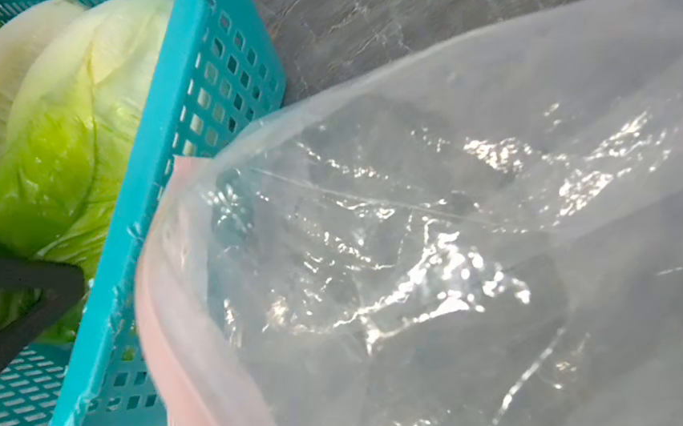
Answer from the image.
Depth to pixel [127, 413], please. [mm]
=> 219
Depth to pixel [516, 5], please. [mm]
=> 263
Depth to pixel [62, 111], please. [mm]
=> 243
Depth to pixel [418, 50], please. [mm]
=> 281
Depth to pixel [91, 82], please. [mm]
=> 244
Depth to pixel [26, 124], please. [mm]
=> 250
